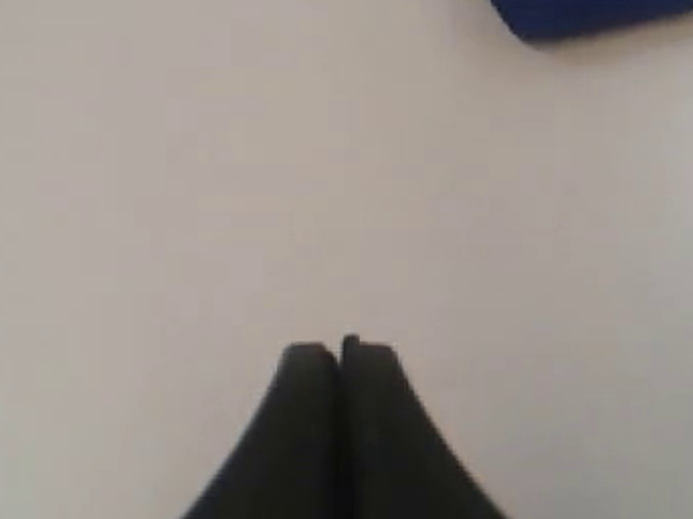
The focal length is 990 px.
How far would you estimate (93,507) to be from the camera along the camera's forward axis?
0.782 feet

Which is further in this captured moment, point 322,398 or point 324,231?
point 324,231

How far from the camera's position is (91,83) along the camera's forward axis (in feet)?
1.072

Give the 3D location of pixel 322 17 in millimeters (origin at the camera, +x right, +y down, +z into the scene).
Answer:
(-8, -85, 344)

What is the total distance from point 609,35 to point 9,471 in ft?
0.748

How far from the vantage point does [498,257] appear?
278 mm

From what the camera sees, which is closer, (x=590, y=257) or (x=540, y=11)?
(x=590, y=257)

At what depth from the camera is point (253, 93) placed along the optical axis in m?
0.321

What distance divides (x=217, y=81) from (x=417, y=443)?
249 millimetres

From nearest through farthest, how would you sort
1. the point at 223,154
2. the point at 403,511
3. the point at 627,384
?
the point at 403,511 → the point at 627,384 → the point at 223,154

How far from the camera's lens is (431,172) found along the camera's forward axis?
29.8cm

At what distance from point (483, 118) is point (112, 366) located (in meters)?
0.136

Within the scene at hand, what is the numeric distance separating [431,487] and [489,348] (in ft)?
0.578

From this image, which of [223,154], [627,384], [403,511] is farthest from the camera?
[223,154]

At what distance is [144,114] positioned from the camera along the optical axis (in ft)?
1.040

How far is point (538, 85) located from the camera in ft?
1.045

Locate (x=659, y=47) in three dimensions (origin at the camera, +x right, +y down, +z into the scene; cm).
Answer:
(10.3, -7.0, 32.6)

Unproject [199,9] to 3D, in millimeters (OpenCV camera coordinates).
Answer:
(-53, -90, 348)

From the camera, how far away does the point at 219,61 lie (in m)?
0.332

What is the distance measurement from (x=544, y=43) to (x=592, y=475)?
153 millimetres

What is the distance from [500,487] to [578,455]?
0.021 meters

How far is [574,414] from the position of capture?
24.8 cm

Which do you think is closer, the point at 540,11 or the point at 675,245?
the point at 675,245
